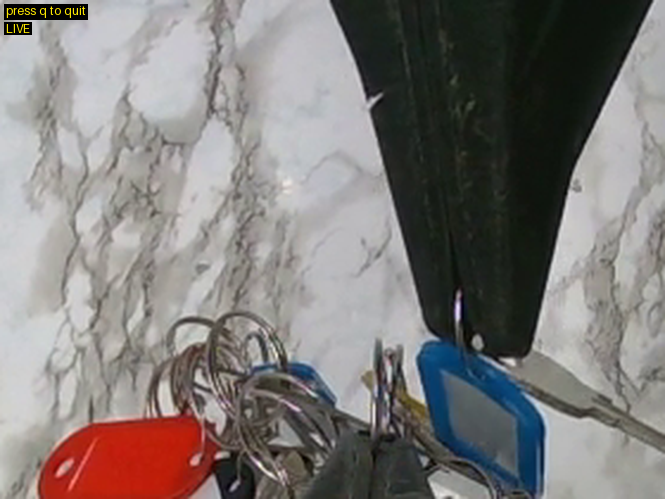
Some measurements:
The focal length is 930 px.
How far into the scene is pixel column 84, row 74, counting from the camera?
About 21.1 inches.
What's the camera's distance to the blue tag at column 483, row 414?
About 5.4 inches.
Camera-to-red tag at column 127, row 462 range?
About 7.8 inches.
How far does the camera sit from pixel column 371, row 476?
About 4.8 inches.
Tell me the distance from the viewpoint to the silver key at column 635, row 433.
About 14.9 inches.
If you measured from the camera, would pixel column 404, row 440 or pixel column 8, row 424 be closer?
Pixel column 404, row 440.
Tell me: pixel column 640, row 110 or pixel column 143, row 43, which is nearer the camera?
Pixel column 640, row 110.
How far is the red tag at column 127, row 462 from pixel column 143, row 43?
About 14.9 inches.
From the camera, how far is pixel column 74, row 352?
About 18.0 inches.
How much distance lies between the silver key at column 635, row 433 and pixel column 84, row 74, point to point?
About 13.8 inches.
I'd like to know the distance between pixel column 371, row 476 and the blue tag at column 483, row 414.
About 1.0 inches.
